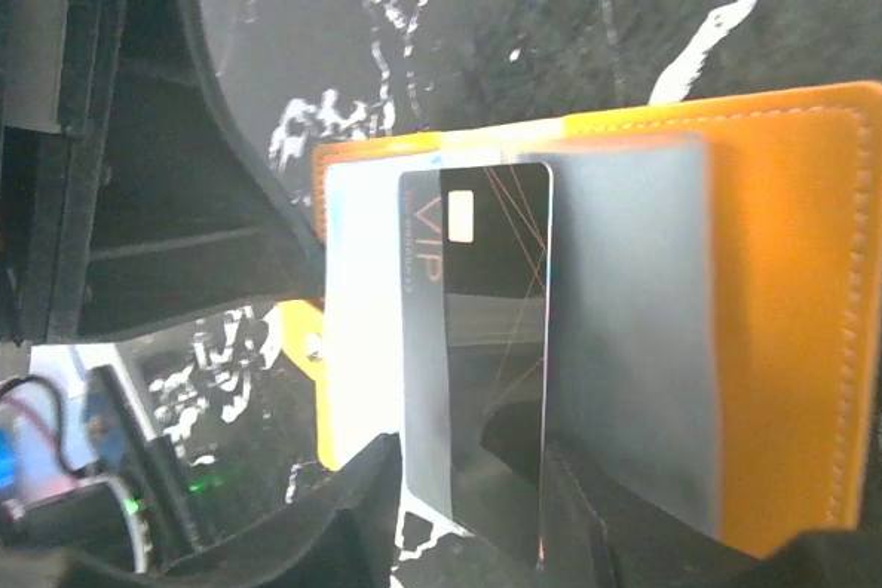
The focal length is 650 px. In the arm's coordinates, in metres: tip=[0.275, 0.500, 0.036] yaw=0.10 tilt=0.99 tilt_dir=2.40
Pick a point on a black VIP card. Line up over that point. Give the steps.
Black VIP card: pixel (474, 211)
Spot straight below the gripper: (482, 441)
Offset right in the image ~ 0.001 m
Offset up in the image ~ 0.053 m
Image right, in the arm's axes = (cos(yaw), sin(yaw)) = (cos(0.10), sin(0.10)) = (0.995, 0.100)
Image up, in the arm's axes = (-sin(yaw), cos(yaw)) = (-0.100, 0.995)
Move = offset right * image right + offset up * image up = 0.001 * (0.995, 0.100) + 0.053 * (-0.100, 0.995) = (-0.004, 0.053) m
New position = tip + move = (0.275, 0.500) + (-0.004, 0.053) = (0.271, 0.553) m
Distance to move = sqrt((-0.004)**2 + 0.053**2) = 0.053 m
Lined up before moving (within 0.02 m)? 0.053 >= 0.02, so no
